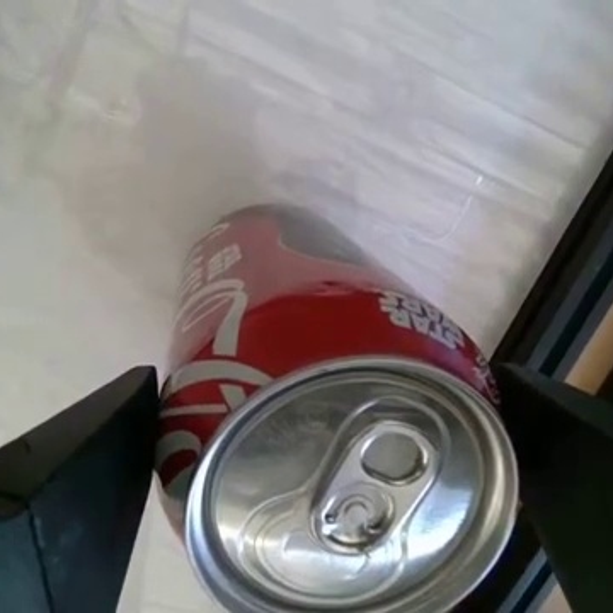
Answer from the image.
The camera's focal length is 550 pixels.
[request] How far across, left or right, is the upright red can at x=322, y=409 from the jaws (cm)?
[reply] 0.4 centimetres to the left.
[request] At what distance from the camera does the upright red can at x=322, y=409 appear (cm)?
[reply] About 8.5 centimetres.
